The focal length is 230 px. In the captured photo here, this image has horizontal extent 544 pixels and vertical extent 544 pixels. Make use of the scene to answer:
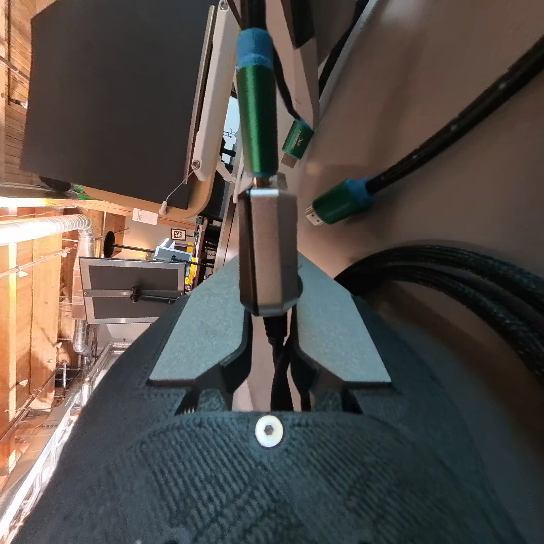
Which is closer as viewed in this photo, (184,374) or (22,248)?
(184,374)

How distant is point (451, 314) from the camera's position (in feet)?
0.262

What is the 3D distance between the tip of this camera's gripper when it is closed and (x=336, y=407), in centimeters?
10.8

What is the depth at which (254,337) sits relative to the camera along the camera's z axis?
26.4 centimetres

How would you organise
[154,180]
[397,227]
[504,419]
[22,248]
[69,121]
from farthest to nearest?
[22,248]
[69,121]
[154,180]
[397,227]
[504,419]

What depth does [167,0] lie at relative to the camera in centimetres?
29.9

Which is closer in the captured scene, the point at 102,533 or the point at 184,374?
the point at 102,533

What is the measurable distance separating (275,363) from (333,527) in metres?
0.071

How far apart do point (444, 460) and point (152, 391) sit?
0.232 ft

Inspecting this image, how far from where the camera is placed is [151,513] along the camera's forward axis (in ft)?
0.129

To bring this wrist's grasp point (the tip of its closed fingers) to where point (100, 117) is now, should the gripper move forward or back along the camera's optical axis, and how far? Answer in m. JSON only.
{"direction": "forward", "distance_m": 0.203}

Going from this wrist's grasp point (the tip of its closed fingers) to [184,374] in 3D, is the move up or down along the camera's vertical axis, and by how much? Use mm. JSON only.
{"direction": "down", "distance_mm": 44}

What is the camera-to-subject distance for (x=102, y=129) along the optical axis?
0.354 metres

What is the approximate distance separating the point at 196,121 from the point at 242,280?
0.326 metres

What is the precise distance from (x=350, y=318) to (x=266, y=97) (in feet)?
0.254

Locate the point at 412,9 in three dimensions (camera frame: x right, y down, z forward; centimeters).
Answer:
(7.2, -13.5, 11.8)

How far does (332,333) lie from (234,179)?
1.492 ft

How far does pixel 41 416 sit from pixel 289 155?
7365 mm

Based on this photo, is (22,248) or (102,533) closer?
(102,533)

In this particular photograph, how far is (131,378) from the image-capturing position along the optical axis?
6.4 centimetres

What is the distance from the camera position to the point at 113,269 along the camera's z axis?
2.427ft

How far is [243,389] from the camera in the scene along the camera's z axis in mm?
268

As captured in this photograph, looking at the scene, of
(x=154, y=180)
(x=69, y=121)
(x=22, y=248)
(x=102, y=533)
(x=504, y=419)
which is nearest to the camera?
(x=102, y=533)

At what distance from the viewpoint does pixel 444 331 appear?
81 mm

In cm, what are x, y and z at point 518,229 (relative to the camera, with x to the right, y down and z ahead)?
(7.2, -1.3, 6.7)

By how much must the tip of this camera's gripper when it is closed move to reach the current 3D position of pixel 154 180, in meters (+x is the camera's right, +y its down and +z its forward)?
(-0.172, -0.120, 0.182)

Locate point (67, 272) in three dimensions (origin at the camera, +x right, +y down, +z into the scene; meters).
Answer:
(-4.476, 0.009, 4.998)
